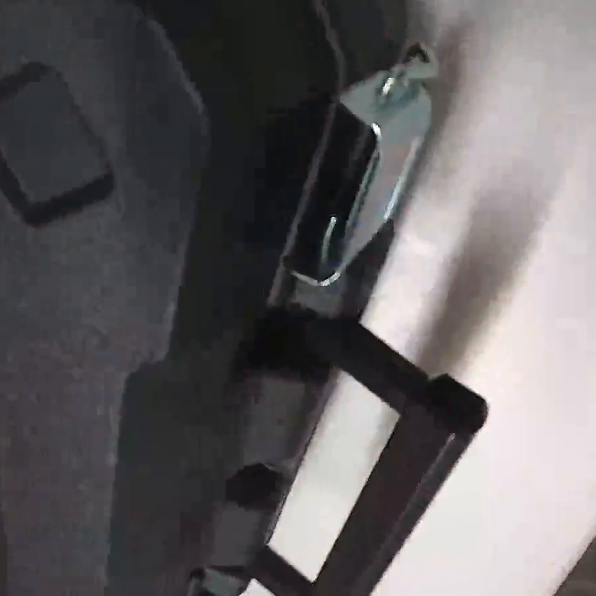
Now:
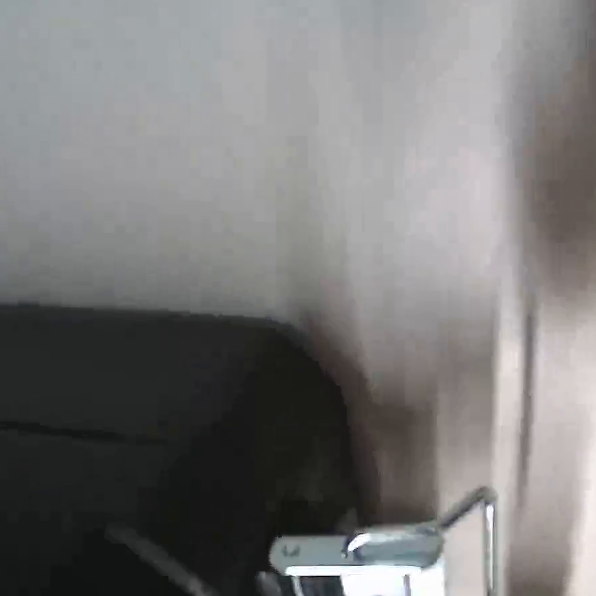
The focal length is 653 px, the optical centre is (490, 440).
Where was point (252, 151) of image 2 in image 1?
out of view
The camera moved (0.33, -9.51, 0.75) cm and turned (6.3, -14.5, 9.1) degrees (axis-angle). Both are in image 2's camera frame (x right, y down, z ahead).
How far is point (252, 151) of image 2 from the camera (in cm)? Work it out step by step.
Same point in image 1: out of view, so can't triangulate
Depth ≈ 13.7 cm
